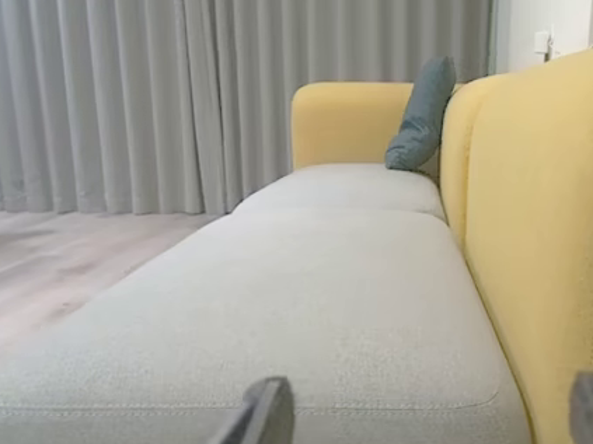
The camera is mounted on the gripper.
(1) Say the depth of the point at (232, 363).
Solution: 27.5 inches
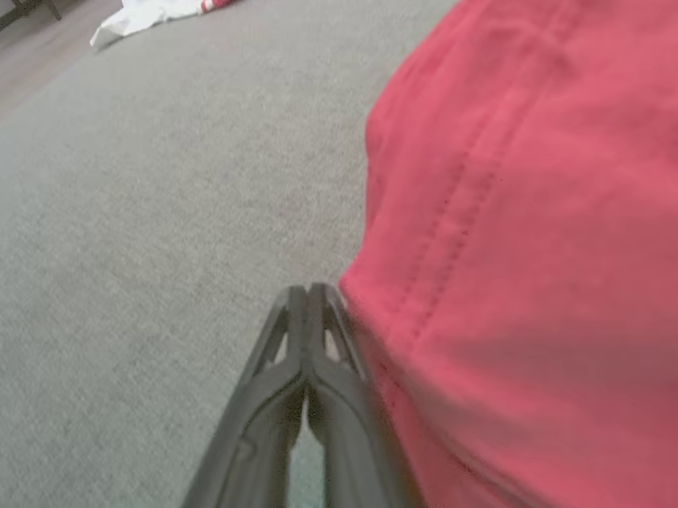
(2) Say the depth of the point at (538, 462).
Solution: 2.9 inches
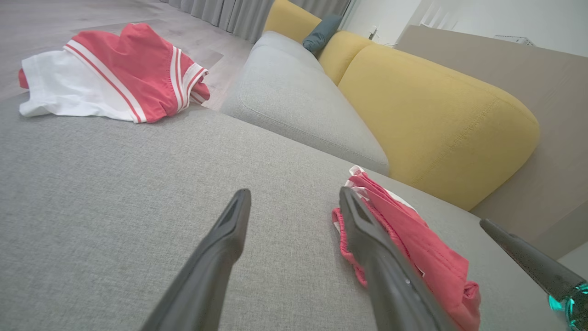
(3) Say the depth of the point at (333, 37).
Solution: 81.6 inches
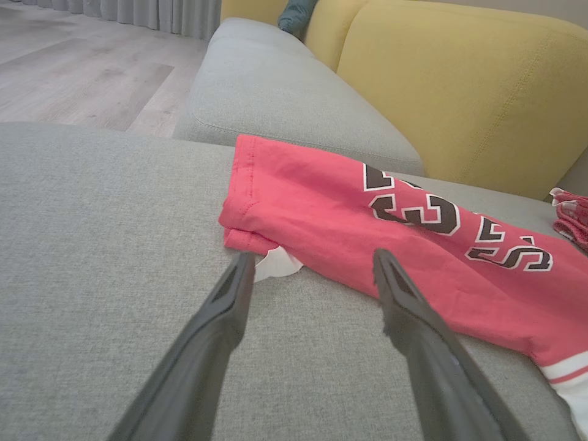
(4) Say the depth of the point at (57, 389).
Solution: 5.8 inches
